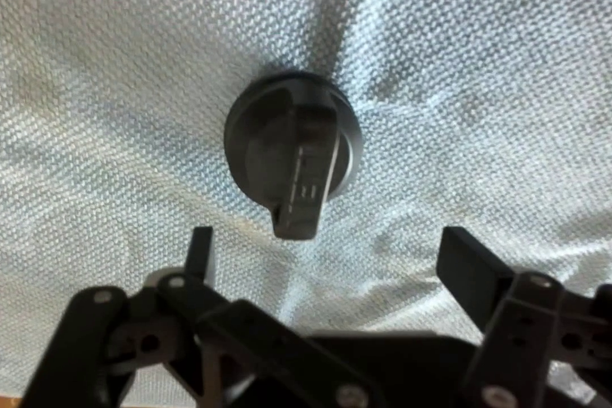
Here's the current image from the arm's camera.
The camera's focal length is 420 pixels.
1. Can you tell whether the lid is broader than 30mm? Write 1 for yes and 0 for no.
1
2. please estimate depth for the lid
Tell me briefly.
Seen from the camera, the lid lies at a depth of 196mm.
